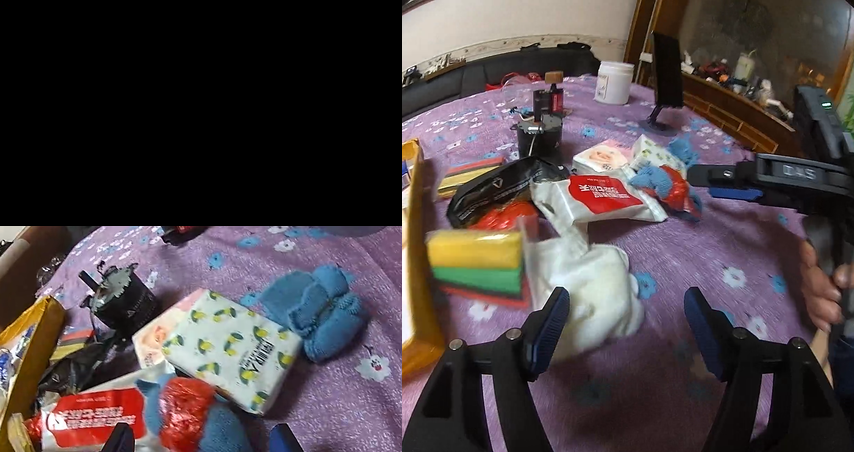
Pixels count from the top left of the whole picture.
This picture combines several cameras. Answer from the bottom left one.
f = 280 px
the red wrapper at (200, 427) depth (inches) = 5.3
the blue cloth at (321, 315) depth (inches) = 5.7
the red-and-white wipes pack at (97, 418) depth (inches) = 7.0
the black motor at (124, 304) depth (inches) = 9.8
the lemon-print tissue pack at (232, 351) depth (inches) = 6.2
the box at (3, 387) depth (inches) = 14.5
